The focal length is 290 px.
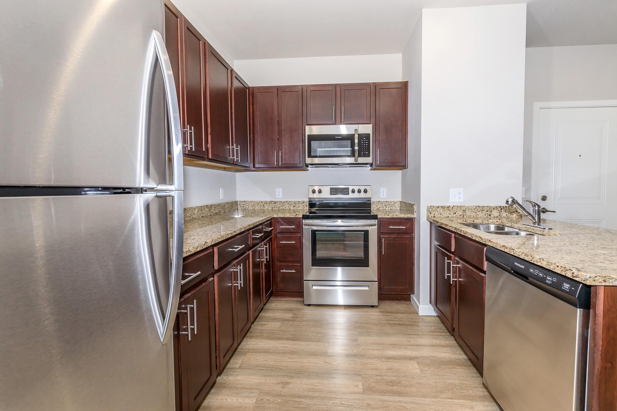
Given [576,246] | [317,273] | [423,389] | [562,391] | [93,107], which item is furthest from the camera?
[317,273]

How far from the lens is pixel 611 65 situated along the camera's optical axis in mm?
3242

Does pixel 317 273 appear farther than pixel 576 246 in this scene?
Yes

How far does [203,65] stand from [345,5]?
1.36 m

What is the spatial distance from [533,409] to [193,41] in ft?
8.75

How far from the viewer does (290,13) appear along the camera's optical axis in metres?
2.63

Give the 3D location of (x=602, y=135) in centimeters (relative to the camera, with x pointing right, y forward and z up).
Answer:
(326, 324, 77)

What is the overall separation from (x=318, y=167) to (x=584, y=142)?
2985mm

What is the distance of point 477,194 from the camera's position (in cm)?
269

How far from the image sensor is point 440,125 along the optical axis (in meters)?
2.68

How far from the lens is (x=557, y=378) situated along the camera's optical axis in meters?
1.08

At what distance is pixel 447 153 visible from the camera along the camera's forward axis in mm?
2688

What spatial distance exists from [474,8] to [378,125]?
1284mm

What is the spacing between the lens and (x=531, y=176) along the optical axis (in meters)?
3.33

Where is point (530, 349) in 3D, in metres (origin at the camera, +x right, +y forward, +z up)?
(0.94, 1.24, -0.61)

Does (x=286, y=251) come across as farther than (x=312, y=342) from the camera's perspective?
Yes

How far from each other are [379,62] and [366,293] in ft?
8.89

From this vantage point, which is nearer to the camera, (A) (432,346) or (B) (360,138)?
(A) (432,346)

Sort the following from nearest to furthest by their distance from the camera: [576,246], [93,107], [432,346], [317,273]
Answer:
[93,107] < [576,246] < [432,346] < [317,273]

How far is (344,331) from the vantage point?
2.46 metres

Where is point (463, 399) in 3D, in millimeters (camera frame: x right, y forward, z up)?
(886, 1673, -1108)

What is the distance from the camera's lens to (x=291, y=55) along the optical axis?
3.56 metres

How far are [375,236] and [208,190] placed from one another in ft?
5.83
